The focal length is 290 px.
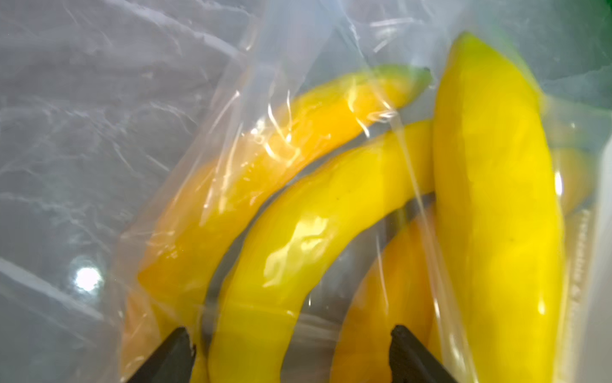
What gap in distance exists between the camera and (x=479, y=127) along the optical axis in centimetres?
10.7

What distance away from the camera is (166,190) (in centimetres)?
12.9

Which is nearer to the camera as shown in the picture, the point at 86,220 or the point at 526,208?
the point at 526,208

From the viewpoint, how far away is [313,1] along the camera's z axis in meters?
0.156

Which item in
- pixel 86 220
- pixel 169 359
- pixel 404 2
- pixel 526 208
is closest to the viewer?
pixel 169 359

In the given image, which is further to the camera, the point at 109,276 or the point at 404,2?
the point at 404,2

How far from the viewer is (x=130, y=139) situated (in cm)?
12.7

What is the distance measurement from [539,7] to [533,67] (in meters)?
0.044

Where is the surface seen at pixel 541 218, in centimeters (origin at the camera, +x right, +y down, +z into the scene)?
(7.8, 0.8, 10.0)

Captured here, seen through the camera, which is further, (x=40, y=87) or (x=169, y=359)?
(x=40, y=87)

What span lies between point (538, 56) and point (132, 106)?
9.60 inches

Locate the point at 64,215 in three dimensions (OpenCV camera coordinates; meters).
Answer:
(-0.103, 0.010, 0.118)

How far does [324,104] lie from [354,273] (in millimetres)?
78

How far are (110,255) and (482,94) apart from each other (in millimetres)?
162

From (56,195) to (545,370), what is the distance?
18.9 cm

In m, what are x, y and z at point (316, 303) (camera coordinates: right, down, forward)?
(0.005, 0.049, 0.139)

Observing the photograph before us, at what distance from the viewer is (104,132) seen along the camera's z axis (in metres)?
0.125

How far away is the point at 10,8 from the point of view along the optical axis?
0.121 meters

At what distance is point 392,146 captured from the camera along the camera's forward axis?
0.123 metres

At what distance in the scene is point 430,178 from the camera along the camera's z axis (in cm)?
12.2

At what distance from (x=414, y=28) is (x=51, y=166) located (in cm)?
19.9

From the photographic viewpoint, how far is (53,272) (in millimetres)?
115

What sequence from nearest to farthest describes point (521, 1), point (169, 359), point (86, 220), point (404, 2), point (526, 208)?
point (169, 359)
point (526, 208)
point (86, 220)
point (404, 2)
point (521, 1)
